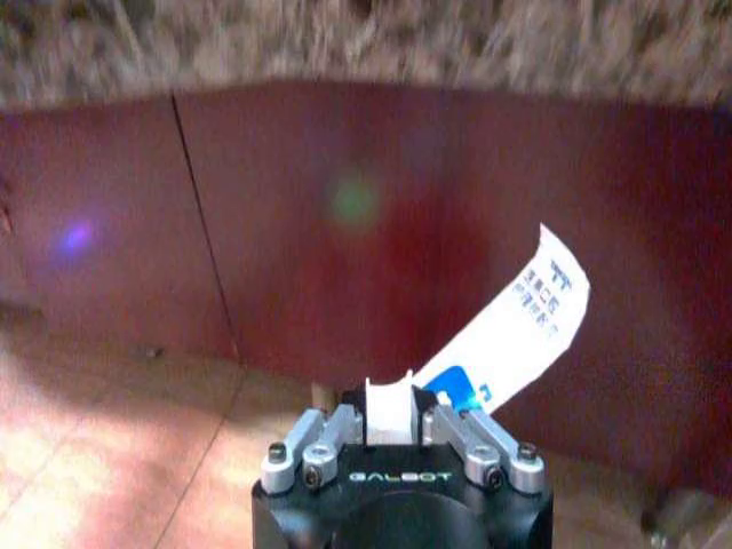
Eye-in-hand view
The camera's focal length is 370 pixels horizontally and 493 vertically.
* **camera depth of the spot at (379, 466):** 12.1 cm
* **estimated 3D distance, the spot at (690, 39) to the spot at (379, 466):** 30.4 cm
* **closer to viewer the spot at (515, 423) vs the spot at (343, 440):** the spot at (343, 440)
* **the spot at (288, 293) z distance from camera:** 52.3 cm
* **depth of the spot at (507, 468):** 12.1 cm
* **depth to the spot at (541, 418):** 50.4 cm
